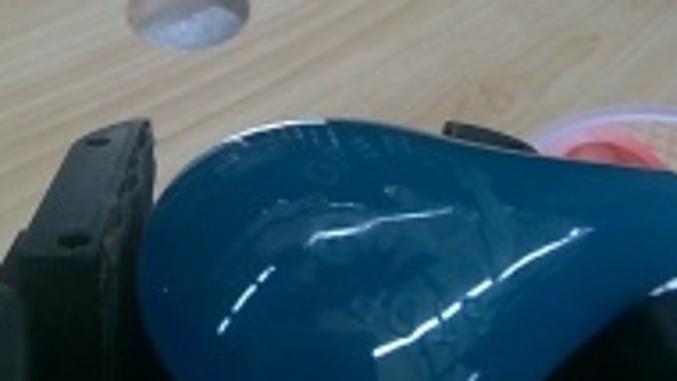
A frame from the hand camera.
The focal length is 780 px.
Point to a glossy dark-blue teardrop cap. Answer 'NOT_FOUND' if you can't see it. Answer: 361,304
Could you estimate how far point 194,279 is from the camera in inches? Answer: 2.8
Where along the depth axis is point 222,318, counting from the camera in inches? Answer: 2.7
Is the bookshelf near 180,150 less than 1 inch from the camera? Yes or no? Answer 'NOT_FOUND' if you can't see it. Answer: NOT_FOUND
